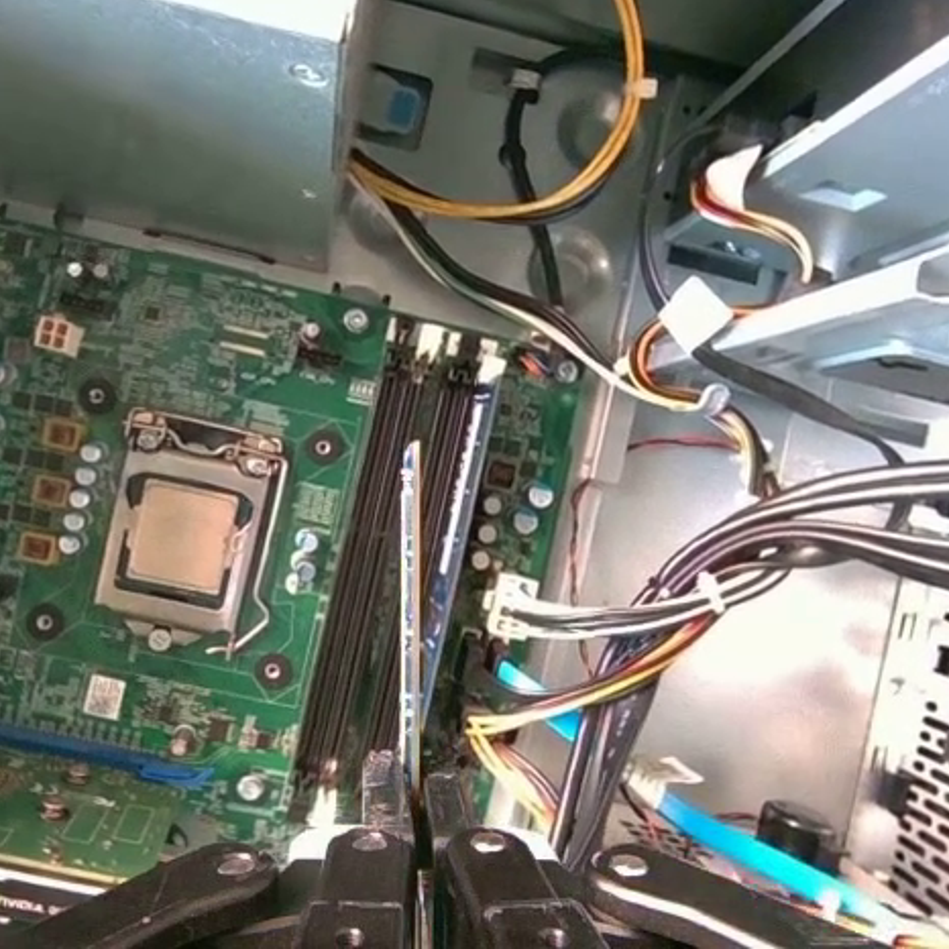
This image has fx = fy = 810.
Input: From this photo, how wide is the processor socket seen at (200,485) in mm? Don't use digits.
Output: Fifty millimetres.
